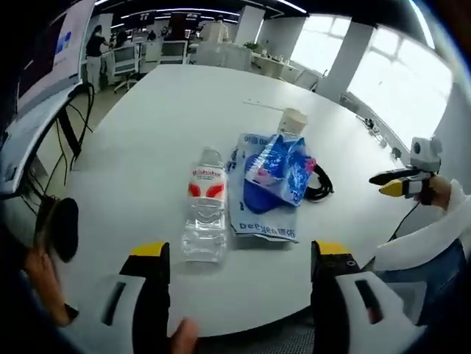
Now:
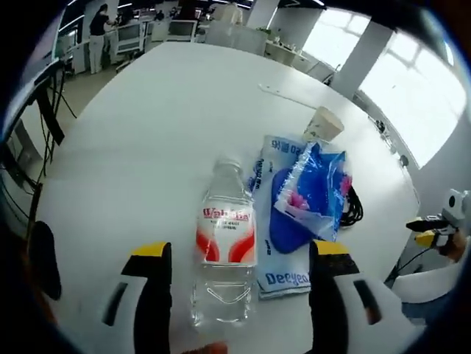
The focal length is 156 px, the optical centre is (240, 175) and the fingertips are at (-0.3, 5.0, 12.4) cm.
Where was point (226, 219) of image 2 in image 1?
[205, 174]
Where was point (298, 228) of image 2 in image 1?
[265, 193]
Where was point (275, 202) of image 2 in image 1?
[246, 175]
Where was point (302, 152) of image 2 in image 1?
[268, 142]
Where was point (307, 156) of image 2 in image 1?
[272, 145]
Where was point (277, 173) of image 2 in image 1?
[248, 158]
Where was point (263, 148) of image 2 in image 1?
[238, 142]
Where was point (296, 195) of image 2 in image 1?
[262, 170]
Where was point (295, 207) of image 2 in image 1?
[260, 176]
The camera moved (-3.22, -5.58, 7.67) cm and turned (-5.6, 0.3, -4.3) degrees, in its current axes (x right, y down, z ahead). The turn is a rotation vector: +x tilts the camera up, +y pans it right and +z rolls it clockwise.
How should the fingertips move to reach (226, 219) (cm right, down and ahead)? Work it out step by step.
Same point in image 1: (205, 174)
Lens distortion: small
Without the rotation = (205, 174) rotated by (5.6, -0.3, 4.3) degrees = (205, 156)
Disparity in y = 156 - 219 = -63 px
Pixels from centre = 156 - 175 = -19 px
Depth = (focal length · move down - pixels from centre · move ahead) / disparity = (156 · (-5.58) - (-19) · 7.67) / (-63) = (-870.48 - (-145.73)) / (-63) = -724.75 / (-63) = 11.5 cm
Right of the camera ≈ -1.1 cm
Down from the camera ≈ 3.4 cm
Offset = (right, down, depth) - fingertips = (-1.1, 3.4, 11.5) - (-0.3, 5.0, 12.4) = (-0.8, -1.6, -0.9) cm
Would closing now pinch that exact spot? maybe
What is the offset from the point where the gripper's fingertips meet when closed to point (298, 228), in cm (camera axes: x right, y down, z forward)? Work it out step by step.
Same point in image 1: (265, 193)
Lens distortion: too large to triangulate
Depth by eye ≈ 17.1 cm
Right of the camera ≈ 7.0 cm
Down from the camera ≈ 6.5 cm
Offset = (right, down, depth) - fingertips = (7.0, 6.5, 17.1) - (-0.3, 5.0, 12.4) = (7.3, 1.5, 4.7) cm
Would closing now pinch that exact spot? no
